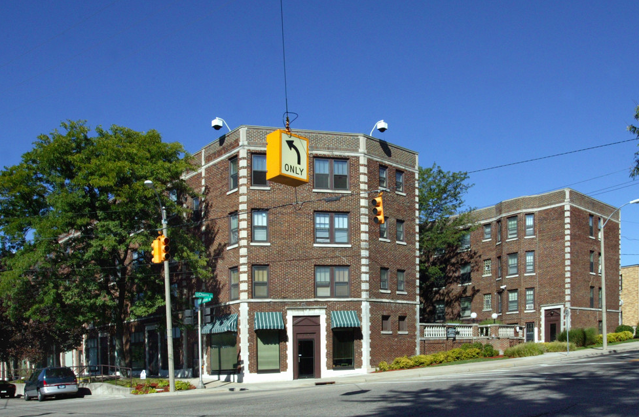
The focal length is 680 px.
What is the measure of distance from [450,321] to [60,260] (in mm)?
36172

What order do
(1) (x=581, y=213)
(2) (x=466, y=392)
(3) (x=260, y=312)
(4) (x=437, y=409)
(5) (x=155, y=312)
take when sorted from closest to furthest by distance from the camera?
(4) (x=437, y=409) < (2) (x=466, y=392) < (3) (x=260, y=312) < (5) (x=155, y=312) < (1) (x=581, y=213)

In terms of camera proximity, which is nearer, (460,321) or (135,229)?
(135,229)

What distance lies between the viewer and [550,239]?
54334 millimetres

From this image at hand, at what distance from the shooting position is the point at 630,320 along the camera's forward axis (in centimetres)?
6539

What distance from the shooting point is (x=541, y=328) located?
179ft

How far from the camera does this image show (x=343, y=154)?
38451 millimetres

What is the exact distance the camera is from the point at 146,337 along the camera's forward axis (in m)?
47.1

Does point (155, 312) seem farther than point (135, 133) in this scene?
Yes

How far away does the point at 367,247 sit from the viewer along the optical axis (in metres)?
38.0

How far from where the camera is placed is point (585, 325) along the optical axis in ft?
177

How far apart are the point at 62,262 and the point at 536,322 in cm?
3698

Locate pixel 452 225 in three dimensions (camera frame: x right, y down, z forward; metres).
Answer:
(10.79, 1.38, 54.81)

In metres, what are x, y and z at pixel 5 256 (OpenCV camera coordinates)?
(-18.01, 2.78, 38.79)

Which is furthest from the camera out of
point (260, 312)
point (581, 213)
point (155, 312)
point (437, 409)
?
point (581, 213)

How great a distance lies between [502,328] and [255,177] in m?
19.2

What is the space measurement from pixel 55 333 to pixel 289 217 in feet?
75.2

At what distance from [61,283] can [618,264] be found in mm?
45981

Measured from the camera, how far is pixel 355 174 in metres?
38.5

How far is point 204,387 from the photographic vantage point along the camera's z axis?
33.2 meters

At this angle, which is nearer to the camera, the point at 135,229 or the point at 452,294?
the point at 135,229

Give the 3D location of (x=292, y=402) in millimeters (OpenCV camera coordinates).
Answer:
(-713, 5224, 18120)

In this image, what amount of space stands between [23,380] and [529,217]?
40263 mm
